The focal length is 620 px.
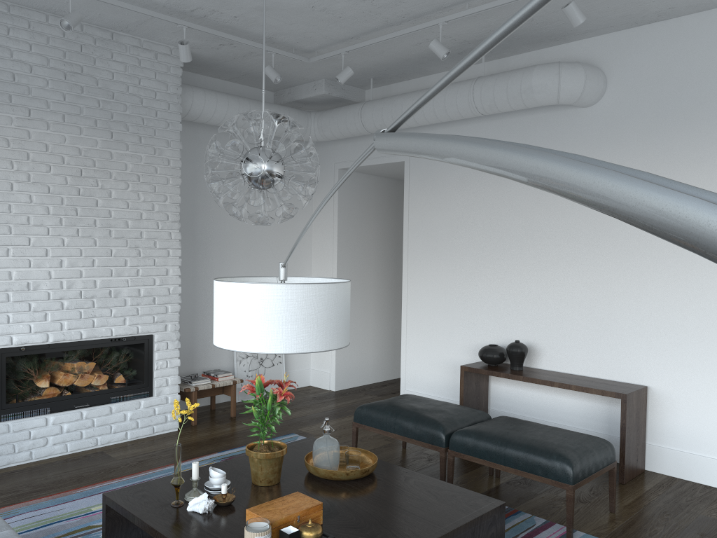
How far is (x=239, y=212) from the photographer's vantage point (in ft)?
9.42

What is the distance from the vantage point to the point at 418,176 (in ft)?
19.6

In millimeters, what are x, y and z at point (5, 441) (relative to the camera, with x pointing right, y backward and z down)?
(-2456, -4325, 1202)

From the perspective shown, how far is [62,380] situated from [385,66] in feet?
12.3

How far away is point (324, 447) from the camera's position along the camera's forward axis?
10.4ft

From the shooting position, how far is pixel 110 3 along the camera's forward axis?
13.3ft

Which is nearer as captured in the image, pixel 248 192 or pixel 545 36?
pixel 248 192

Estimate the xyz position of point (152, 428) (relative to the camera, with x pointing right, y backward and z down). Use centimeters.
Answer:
(-170, -511, 131)

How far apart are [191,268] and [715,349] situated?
444 centimetres

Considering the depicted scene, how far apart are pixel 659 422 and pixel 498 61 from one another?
3.17m

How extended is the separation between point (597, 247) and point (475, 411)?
1605 mm

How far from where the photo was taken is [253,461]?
119 inches

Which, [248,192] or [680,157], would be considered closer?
[248,192]

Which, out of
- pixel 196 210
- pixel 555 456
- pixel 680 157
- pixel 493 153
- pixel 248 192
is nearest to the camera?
pixel 493 153

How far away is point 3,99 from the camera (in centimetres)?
425

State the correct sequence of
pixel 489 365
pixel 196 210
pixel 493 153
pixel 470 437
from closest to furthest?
pixel 493 153
pixel 470 437
pixel 489 365
pixel 196 210

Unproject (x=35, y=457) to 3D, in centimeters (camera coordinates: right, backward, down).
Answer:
(-233, -447, 135)

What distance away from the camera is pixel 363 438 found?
5143 mm

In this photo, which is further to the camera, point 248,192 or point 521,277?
point 521,277

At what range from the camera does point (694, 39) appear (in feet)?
14.0

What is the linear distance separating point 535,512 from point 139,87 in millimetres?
4226

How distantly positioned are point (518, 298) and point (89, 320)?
11.3 ft

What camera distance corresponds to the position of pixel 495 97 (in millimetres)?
4887
